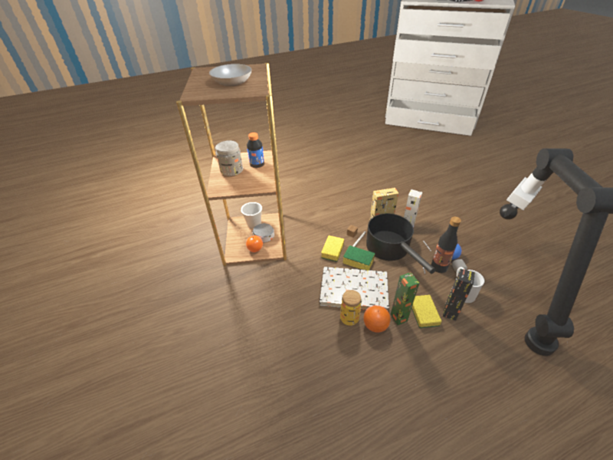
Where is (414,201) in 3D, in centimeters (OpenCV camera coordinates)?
(40.8, -10.8, 128.9)

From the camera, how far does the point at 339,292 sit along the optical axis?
1166mm

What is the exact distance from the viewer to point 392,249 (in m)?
1.250

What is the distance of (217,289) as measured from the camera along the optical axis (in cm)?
121.6

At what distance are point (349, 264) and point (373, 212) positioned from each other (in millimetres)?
242

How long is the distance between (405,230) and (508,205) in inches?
14.23

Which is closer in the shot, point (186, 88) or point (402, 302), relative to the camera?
point (186, 88)

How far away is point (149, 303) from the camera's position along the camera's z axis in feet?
3.871

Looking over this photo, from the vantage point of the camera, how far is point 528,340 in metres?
1.019

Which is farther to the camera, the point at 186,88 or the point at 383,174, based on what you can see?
the point at 383,174

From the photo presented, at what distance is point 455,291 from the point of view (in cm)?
101.8

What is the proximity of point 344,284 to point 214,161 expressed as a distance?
0.642 metres

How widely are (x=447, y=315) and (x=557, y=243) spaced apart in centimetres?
62.3

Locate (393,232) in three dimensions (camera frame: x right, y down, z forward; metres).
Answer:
(0.356, 0.011, 1.401)

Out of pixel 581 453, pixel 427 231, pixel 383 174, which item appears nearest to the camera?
pixel 581 453

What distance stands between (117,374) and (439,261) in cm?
108.7

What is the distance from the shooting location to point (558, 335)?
943 millimetres

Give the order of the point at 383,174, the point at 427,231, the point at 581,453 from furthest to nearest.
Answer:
the point at 383,174 → the point at 427,231 → the point at 581,453

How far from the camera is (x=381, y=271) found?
1228 millimetres

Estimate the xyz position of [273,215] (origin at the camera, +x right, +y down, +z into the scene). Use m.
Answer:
(-0.141, -0.062, 1.487)

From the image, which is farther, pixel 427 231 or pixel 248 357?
pixel 427 231

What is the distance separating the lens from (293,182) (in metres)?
1.687

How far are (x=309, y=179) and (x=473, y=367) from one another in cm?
107.8
